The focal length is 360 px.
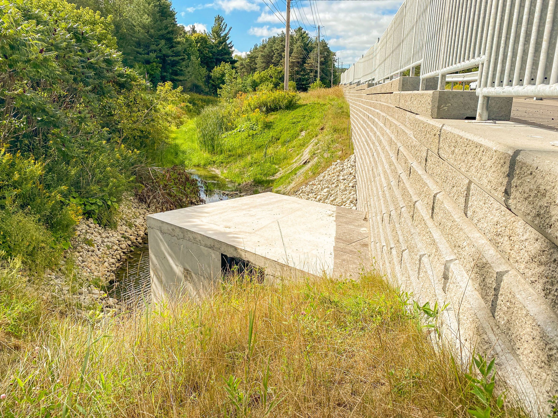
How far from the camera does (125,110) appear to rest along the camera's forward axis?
14953mm

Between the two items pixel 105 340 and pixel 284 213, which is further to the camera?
pixel 284 213

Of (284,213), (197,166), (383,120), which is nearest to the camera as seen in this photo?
(383,120)

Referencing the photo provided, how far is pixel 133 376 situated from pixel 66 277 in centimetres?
738

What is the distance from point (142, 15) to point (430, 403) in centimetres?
4582

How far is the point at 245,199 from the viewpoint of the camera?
8.96m

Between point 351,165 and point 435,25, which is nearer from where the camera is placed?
point 435,25

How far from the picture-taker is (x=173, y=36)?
134ft

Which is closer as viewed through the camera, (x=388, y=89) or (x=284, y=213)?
(x=388, y=89)

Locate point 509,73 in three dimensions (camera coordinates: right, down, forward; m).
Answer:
(1.34, -0.78, 2.07)

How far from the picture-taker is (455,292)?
1697 millimetres

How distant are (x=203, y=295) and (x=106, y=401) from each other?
2548 mm

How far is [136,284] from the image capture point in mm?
8855

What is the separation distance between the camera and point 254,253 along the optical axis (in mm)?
5463

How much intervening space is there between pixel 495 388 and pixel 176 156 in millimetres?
22080

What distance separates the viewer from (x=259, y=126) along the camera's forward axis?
20.7m

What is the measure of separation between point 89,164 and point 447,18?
37.4 feet

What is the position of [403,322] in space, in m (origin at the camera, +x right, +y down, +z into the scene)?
(0.78, 0.71, 2.25)

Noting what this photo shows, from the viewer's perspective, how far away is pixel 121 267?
10127 millimetres

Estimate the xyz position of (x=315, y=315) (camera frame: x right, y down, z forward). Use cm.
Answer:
(27, 78, 261)

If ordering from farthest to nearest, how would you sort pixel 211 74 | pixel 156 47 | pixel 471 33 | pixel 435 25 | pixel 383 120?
pixel 211 74, pixel 156 47, pixel 383 120, pixel 435 25, pixel 471 33

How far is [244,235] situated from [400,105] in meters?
3.32

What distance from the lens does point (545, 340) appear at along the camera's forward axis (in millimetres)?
1035
